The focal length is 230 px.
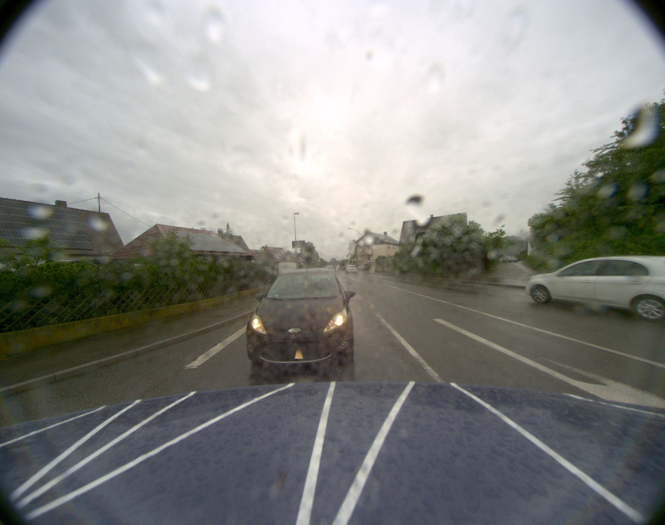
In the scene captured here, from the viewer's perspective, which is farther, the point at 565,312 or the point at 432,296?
the point at 432,296

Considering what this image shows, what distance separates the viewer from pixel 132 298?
626 cm

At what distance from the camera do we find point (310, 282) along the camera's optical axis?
15.5 feet

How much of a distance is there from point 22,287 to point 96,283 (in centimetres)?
115

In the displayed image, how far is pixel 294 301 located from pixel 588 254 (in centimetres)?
1757

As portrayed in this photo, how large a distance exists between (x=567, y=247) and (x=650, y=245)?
18.1 feet

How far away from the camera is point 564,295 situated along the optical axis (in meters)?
7.08

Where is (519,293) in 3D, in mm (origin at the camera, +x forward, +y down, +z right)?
(11047, 1340, 8776)

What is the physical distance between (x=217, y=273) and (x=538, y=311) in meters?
11.5

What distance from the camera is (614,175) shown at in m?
11.5

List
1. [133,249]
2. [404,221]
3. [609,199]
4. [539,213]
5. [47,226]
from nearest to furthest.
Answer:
[609,199], [133,249], [47,226], [539,213], [404,221]

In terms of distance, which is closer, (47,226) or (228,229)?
(47,226)

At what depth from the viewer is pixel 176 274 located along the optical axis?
7.47m

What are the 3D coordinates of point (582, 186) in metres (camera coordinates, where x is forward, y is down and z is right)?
(15.15, -5.11, 16.16)

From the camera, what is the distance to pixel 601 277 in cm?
625

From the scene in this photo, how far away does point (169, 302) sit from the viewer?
7154 millimetres

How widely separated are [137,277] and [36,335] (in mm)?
2122

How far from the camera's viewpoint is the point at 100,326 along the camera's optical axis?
5.58 meters

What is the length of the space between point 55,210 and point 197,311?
2637cm

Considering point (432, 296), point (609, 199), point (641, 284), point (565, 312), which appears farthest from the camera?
point (609, 199)

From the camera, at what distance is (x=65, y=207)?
22907 millimetres

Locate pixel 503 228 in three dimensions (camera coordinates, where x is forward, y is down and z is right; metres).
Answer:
(39.25, -6.08, 28.55)

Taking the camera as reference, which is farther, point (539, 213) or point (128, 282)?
point (539, 213)
